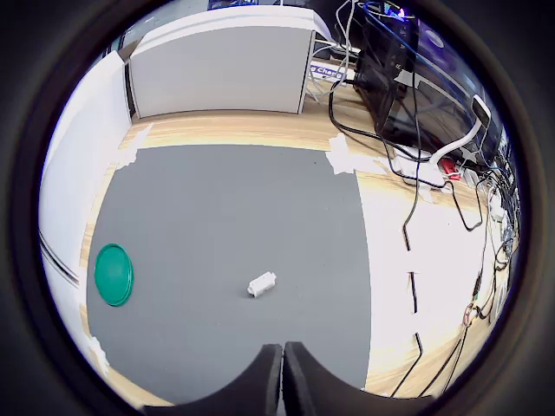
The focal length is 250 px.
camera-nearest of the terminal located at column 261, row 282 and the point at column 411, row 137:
the terminal located at column 261, row 282
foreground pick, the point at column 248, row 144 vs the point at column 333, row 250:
the point at column 333, row 250
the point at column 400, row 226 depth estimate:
298 mm
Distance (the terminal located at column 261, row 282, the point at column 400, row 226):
200 mm
